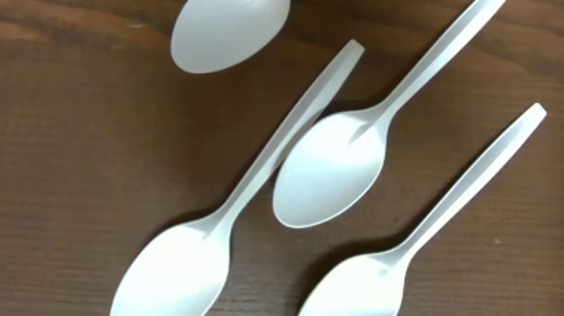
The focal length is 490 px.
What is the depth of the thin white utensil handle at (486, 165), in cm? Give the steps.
Physical span ≈ 10.0 cm
Endpoints: (401, 251), (543, 109)
Span in pixels = √((543 - 401)² + (251 - 109)²) = 201 px
Distance = focal length · physical span / span in pixels = 490 · 10.0 / 201 = 24.4 cm
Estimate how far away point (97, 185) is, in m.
0.209
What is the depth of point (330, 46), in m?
0.224
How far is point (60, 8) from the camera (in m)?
0.208
